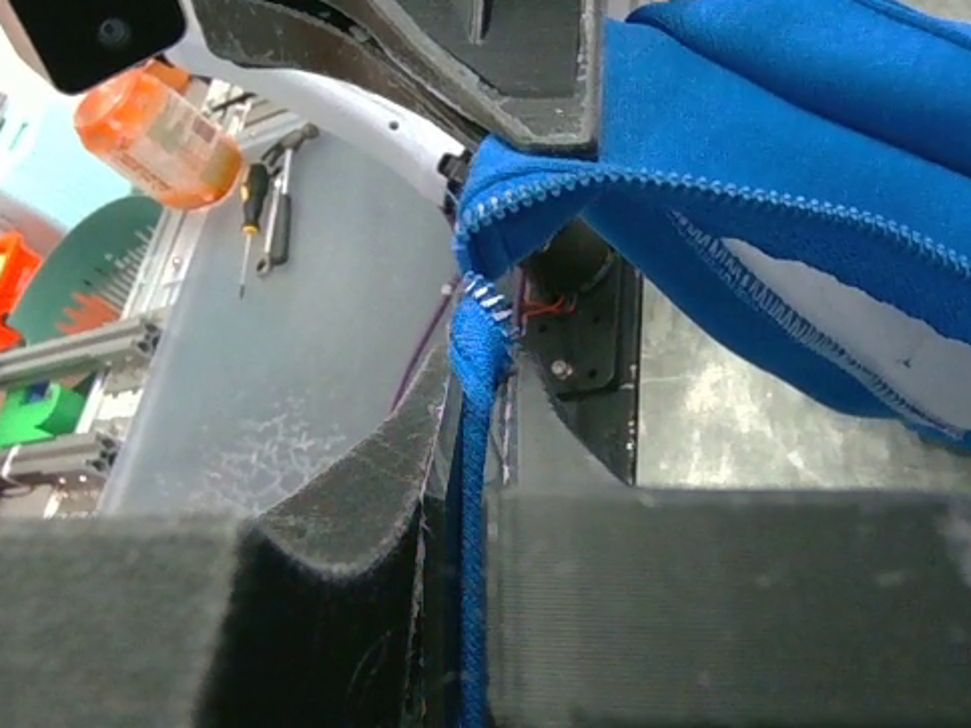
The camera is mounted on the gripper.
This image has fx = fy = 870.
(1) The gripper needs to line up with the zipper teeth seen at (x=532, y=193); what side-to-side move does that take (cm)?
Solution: 0.7 right
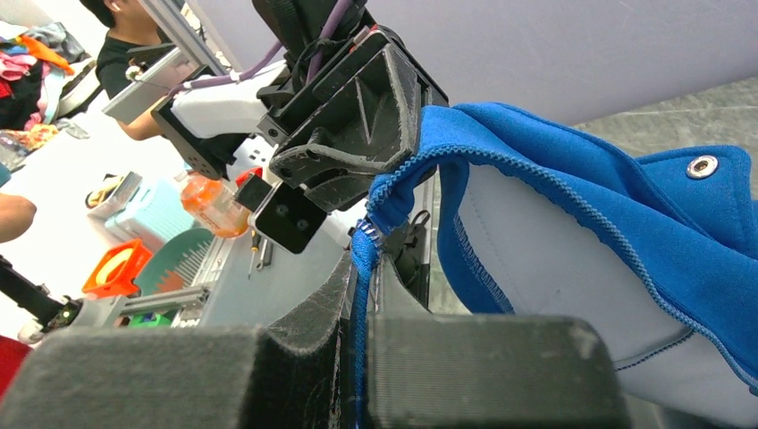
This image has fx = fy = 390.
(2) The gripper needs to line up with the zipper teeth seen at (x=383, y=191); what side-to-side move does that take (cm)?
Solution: 0.5 right
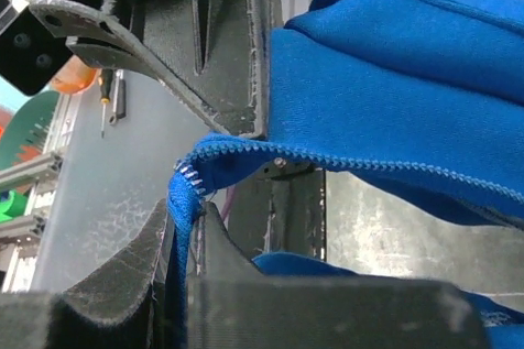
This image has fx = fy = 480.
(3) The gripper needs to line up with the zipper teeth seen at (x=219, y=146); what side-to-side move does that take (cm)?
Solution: 0.8 right
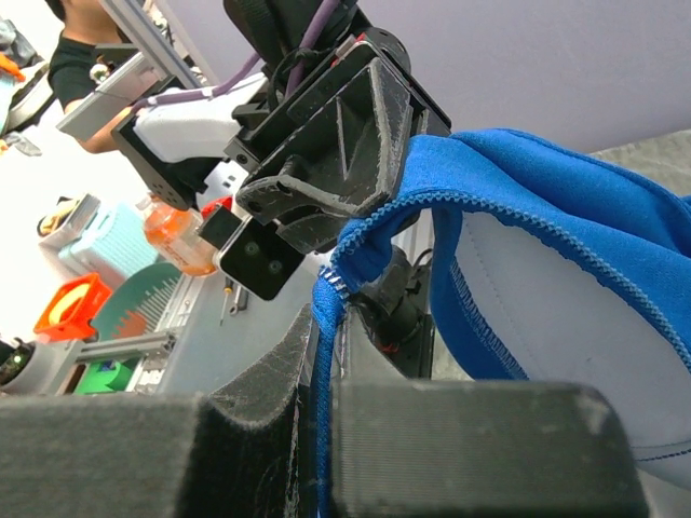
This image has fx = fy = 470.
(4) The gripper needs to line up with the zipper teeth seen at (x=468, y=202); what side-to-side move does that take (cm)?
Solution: 3.9 right
